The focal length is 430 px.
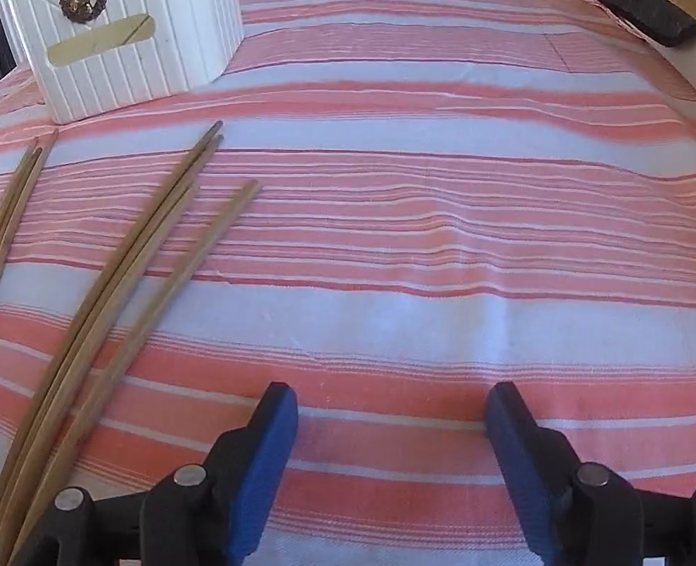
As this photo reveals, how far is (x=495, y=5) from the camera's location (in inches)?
13.71

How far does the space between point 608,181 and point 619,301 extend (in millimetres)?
71

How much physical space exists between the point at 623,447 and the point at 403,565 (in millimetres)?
72

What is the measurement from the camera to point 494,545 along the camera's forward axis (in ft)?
0.30

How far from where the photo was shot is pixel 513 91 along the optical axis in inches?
8.85

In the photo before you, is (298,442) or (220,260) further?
(220,260)

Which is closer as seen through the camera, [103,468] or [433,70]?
[103,468]

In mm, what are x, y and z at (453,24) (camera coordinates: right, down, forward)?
(84, -216, 306)

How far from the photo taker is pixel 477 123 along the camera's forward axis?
0.21 metres

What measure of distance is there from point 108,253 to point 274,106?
0.413 ft

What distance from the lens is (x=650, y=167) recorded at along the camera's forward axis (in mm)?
175

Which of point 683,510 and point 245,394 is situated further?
point 245,394

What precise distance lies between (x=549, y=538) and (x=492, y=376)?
6.4 centimetres

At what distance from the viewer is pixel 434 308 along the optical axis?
141mm

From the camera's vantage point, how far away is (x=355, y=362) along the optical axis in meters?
0.13

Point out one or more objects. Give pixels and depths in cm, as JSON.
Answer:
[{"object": "box", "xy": [130, 29], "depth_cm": 22.4}]

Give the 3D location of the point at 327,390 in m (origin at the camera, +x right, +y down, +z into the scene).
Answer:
(-0.006, 0.032, 0.127)

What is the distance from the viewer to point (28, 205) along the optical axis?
0.21 metres
